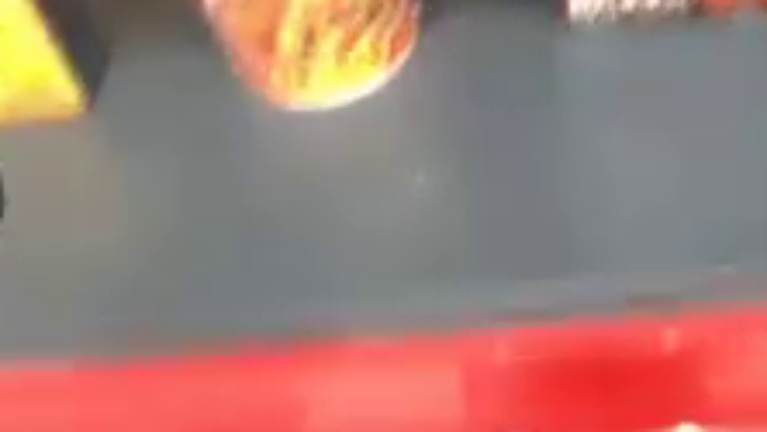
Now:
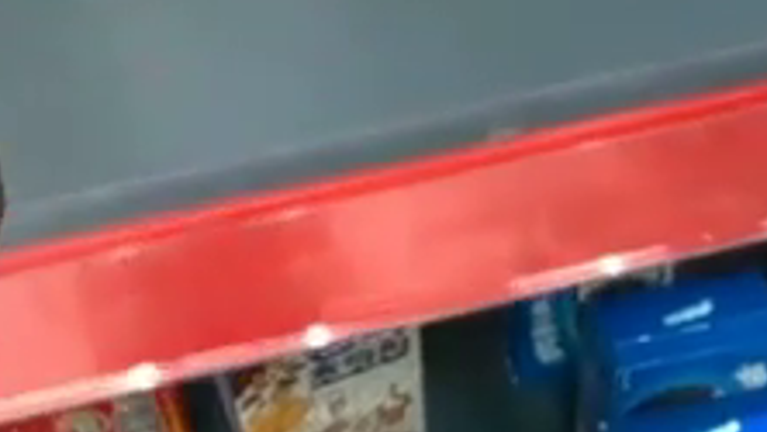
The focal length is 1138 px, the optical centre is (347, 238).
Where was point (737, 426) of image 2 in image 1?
out of view
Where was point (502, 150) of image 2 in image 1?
out of view
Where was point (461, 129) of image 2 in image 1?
out of view
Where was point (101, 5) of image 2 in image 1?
[593, 96]
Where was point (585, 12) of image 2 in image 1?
out of view
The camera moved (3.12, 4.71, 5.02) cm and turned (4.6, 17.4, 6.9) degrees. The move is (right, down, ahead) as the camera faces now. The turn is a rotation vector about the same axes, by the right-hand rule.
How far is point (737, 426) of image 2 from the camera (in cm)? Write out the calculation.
Match in image 1: out of view, so can't triangulate
Estimated depth ≈ 53.7 cm
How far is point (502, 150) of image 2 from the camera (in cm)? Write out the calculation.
Match in image 1: out of view, so can't triangulate
Estimated depth ≈ 27.1 cm
